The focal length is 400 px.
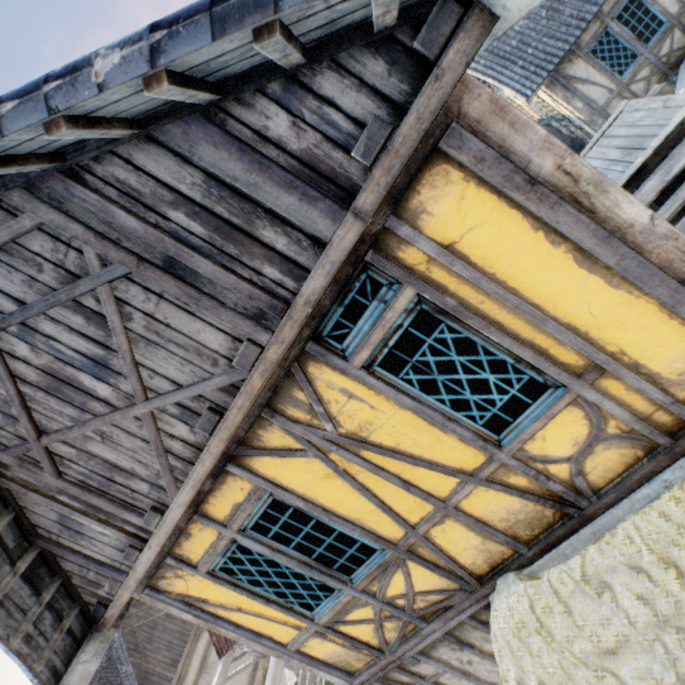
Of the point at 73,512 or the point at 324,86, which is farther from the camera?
the point at 73,512

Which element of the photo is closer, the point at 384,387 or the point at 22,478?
the point at 384,387

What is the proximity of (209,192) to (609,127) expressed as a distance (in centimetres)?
701

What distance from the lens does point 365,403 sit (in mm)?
3173

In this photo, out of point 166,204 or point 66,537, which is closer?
point 166,204

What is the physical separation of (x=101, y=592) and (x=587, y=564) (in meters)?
4.56

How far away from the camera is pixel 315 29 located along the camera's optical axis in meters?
1.64

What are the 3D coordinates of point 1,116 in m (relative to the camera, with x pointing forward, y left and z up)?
(1.56, 1.34, 0.89)

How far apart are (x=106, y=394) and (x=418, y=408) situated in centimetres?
235

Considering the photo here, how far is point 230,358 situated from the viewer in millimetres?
2788

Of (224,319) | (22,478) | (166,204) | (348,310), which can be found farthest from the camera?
(22,478)

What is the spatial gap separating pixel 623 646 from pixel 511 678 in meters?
0.99

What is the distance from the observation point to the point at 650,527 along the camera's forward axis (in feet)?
9.40

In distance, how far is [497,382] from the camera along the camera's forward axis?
298cm

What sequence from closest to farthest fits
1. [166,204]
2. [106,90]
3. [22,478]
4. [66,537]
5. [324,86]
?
1. [106,90]
2. [324,86]
3. [166,204]
4. [22,478]
5. [66,537]

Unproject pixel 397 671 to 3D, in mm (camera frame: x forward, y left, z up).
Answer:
(4921, -652, -3868)

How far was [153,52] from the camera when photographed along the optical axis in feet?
4.61

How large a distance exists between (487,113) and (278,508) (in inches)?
139

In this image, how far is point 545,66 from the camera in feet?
35.2

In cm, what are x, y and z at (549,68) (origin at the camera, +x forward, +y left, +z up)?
(1069, -562, 744)

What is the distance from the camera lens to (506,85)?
447 inches

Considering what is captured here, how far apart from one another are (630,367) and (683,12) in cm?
1339

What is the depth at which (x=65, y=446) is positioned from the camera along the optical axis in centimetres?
333
